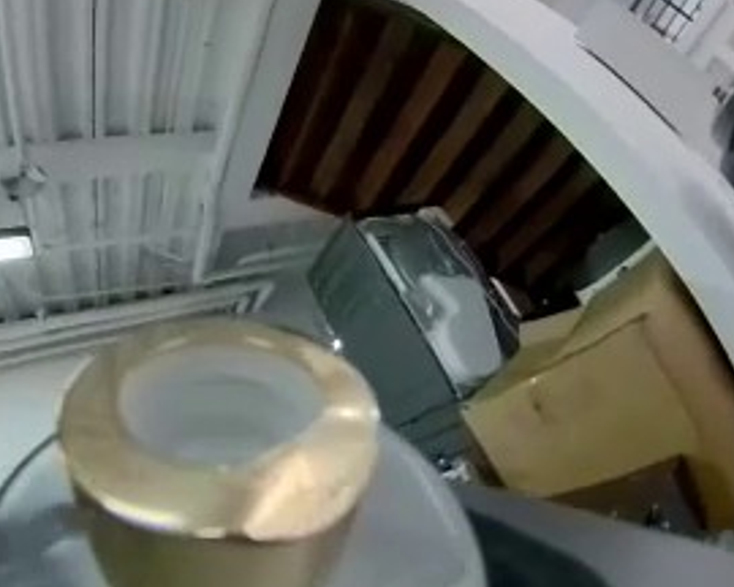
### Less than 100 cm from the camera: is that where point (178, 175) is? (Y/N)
N

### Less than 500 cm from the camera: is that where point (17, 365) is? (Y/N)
Y

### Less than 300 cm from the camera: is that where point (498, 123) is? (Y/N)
Y

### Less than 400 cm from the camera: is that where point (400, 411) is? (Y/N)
Y

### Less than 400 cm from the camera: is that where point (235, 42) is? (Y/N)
Y

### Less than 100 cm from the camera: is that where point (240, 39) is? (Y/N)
N

